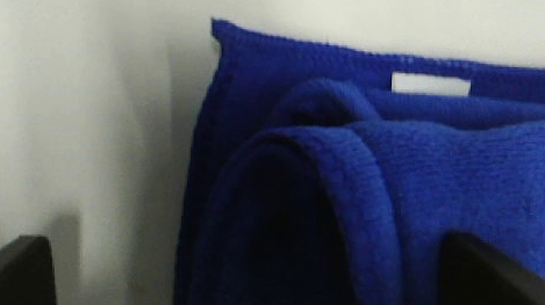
Prompt: Compute the lateral displacement of the small white tag at (430,82) from the center of the fingertips. Round it.
Response: 0.06 m to the right

Prompt: The small white tag at (430,82): how far in front of the fingers, along the direction the hand points? Round it.
Response: Around 0.07 m

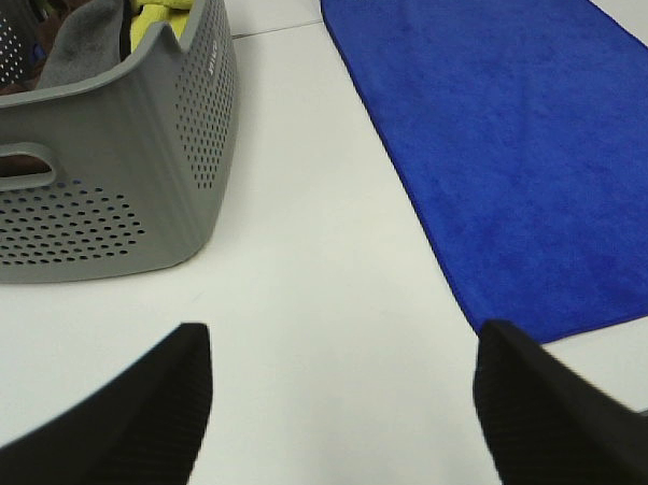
Prompt: Compute the lateral displacement of the basket at (120,177) from the center of the fingertips. Round it.
Response: 0.15 m to the left

Prompt: The basket at (120,177): how far in front of the fingers, along the direction the hand points? Round it.
Response: Around 0.25 m

